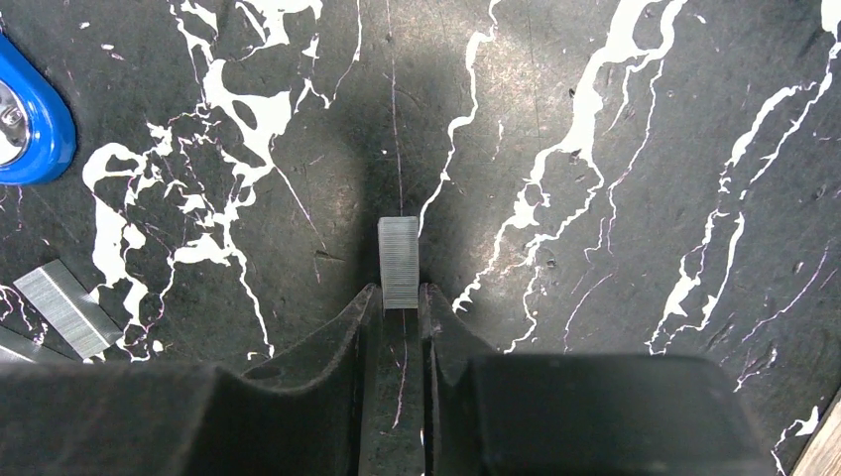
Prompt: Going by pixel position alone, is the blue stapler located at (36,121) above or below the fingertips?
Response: above

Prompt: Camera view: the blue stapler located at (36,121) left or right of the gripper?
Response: left

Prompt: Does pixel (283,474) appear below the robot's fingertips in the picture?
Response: yes

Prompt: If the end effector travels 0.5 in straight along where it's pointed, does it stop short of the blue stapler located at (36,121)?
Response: yes

